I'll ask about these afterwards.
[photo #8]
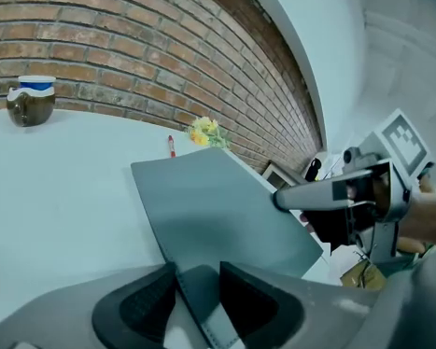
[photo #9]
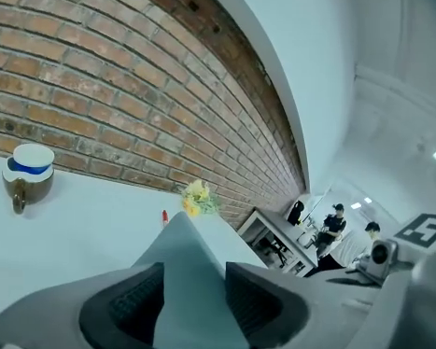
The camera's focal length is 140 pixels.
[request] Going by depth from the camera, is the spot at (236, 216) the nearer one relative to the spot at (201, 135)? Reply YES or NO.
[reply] NO
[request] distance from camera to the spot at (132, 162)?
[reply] It's about 0.468 meters away.
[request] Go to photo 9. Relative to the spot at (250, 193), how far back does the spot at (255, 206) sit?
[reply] The spot at (255, 206) is farther by 0.246 meters.
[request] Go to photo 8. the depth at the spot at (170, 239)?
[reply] Its depth is about 0.110 meters.
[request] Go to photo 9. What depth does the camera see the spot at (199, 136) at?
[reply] 0.609 meters or so.
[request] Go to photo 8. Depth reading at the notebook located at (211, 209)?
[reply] The depth is 0.137 meters.
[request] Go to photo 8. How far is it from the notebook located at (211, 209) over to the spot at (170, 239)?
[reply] Close to 0.049 meters.
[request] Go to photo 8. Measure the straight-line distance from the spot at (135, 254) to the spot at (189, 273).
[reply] Close to 0.047 meters.
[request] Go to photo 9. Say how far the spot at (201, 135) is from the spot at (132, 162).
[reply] That's roughly 0.314 meters.
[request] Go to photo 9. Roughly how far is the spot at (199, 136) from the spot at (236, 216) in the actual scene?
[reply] ~0.944 meters
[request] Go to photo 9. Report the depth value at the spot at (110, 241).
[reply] Roughly 0.192 meters.
